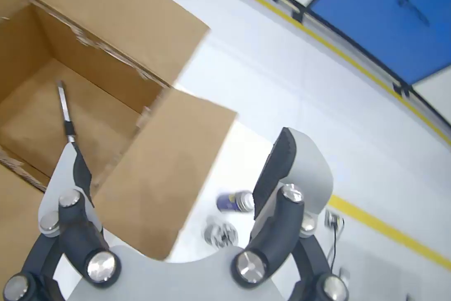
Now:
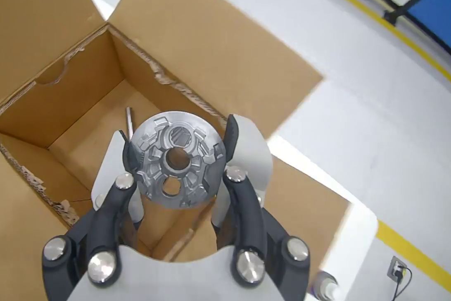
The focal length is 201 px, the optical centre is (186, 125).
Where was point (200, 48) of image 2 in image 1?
[115, 12]
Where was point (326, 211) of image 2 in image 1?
[220, 115]
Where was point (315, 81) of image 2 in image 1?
[204, 30]
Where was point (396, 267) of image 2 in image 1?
[330, 218]
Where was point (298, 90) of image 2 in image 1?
[194, 38]
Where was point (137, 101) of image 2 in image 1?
[68, 76]
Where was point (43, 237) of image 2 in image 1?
out of view
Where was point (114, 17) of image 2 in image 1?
out of view
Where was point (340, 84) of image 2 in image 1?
[262, 72]
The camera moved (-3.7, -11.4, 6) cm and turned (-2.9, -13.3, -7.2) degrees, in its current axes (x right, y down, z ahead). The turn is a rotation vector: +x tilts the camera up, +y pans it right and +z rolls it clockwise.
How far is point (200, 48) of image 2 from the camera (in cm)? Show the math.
In image 1: (115, 12)
Lens distortion: too large to triangulate
Depth by eye ≈ 27.8 cm
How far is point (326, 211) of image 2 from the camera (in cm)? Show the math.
In image 1: (220, 115)
Lens distortion: small
With the camera's turn undone = (220, 115) rotated by (2.9, 13.3, 7.2) degrees = (273, 111)
Parallax in y = 111 - 211 = -100 px
Pixels from centre = 111 - 125 = -14 px
Depth = (focal length × move down - pixels from centre × move ahead) / parallax = (201 × (-11.4) - (-14) × 6) / (-100) = (-2291.4 - (-84)) / (-100) = -2207.4 / (-100) = 22.1 cm
